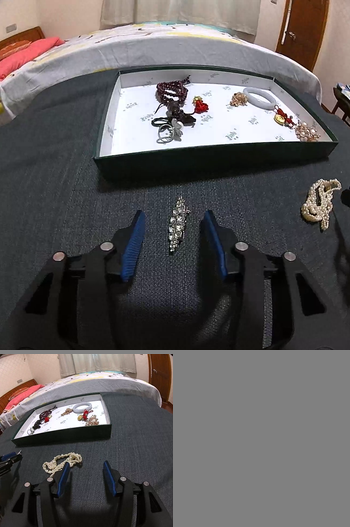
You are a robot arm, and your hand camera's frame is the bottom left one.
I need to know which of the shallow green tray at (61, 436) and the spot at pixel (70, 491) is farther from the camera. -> shallow green tray at (61, 436)
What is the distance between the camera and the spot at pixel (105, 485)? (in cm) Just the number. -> 11.1
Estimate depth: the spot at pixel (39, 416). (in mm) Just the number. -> 289
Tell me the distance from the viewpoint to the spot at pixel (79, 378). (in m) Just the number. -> 0.618
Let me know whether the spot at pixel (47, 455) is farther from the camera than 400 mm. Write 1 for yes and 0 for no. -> 0
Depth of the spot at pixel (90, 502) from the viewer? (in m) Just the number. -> 0.097
